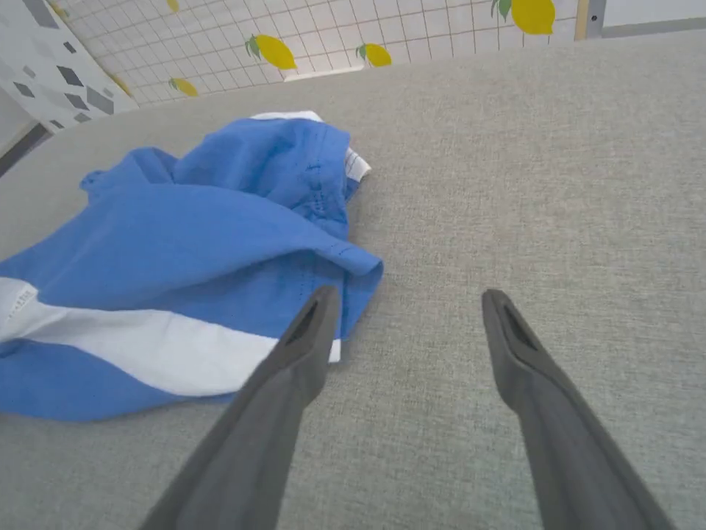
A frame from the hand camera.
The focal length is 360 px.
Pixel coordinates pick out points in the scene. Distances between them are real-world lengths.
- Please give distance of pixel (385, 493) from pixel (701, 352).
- 13.3 centimeters or so.
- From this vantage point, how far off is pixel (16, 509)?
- Roughly 20.0 centimeters from the viewpoint.
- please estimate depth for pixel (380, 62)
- It's 82.2 centimeters away.
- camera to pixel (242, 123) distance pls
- Roughly 23.0 centimeters from the viewpoint.
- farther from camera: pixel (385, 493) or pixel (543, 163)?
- Pixel (543, 163) is the farther one.
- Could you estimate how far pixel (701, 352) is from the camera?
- Looks like 12.1 centimeters.
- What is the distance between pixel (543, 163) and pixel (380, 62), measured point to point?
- 74.6 centimeters
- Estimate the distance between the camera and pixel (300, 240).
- Approximately 16.0 centimeters.
